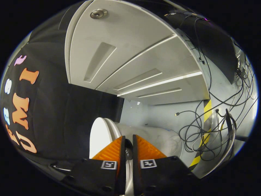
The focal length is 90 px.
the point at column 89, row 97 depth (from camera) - 0.871 m
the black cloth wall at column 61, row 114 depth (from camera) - 0.685 m
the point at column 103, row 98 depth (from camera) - 0.983 m
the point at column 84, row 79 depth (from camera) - 0.277 m
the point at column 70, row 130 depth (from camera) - 0.745 m
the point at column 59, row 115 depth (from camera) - 0.673 m
